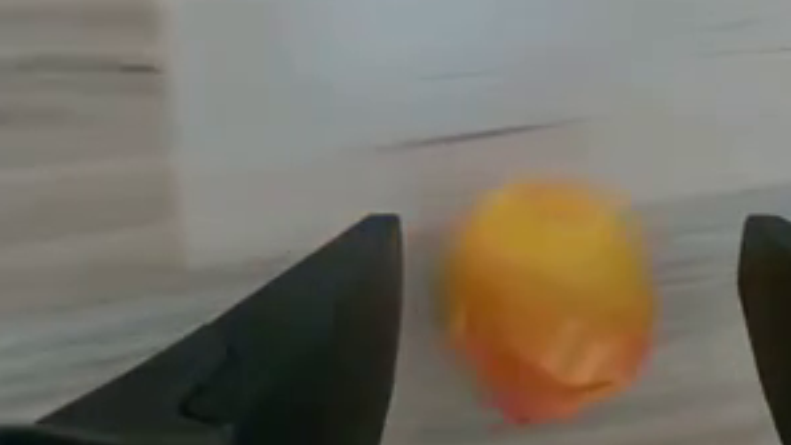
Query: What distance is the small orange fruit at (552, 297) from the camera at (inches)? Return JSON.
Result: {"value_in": 4.6}
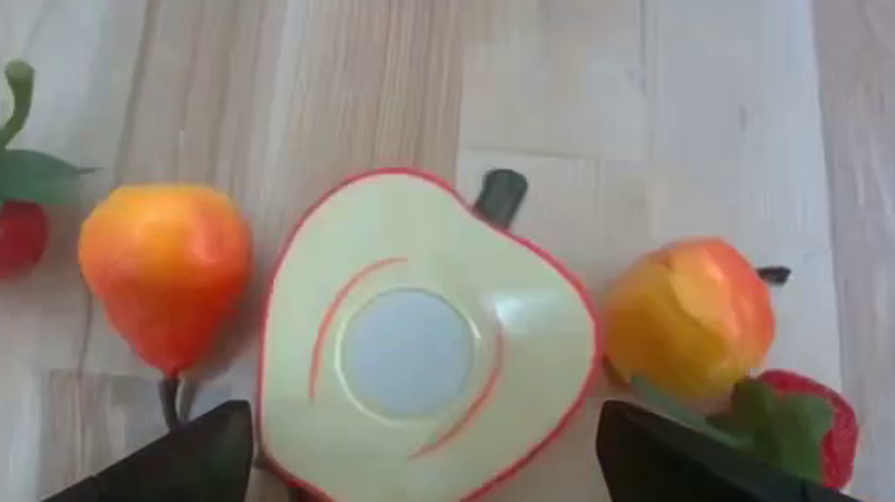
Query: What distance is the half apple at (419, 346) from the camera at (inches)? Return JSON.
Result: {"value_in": 3.9}
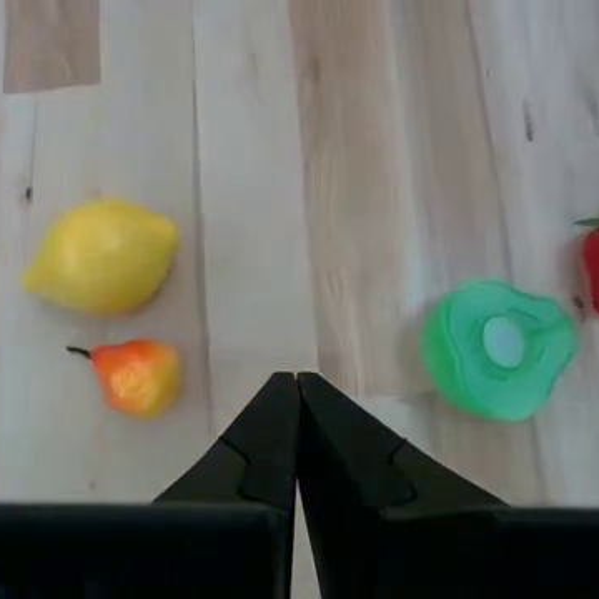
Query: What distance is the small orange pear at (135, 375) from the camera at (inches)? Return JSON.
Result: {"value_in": 7.6}
